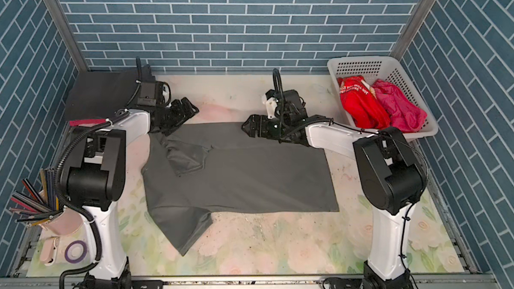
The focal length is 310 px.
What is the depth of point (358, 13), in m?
1.067
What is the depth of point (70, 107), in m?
1.069
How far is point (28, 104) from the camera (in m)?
0.909
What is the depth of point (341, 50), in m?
1.189
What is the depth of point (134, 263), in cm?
80.6
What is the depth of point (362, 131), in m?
0.608
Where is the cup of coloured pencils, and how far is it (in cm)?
(48, 210), 80.4 cm
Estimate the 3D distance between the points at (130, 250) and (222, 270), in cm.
24.7
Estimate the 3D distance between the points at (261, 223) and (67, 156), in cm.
57.3
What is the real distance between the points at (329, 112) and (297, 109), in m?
0.370
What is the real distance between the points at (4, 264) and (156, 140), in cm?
50.1
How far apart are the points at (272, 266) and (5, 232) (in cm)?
69.1
